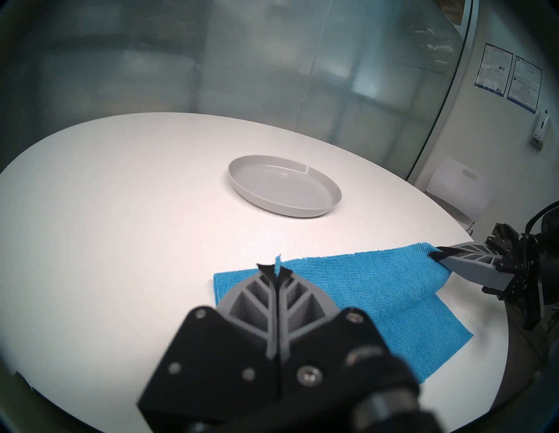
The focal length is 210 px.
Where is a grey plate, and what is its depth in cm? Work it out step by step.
Position in the image: (286, 187)
Edges: (229, 173), (340, 199)
Apparent size = √((340 - 229)² + (199 - 173)²) = 114 px
Real size ≈ 17.9 cm
Depth = focal length · real size / apparent size = 210 · 17.9 / 114 = 33.0 cm
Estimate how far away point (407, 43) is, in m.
0.98
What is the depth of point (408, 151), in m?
1.59
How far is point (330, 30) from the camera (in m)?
0.79
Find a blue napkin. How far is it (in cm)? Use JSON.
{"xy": [393, 284], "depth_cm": 18.1}
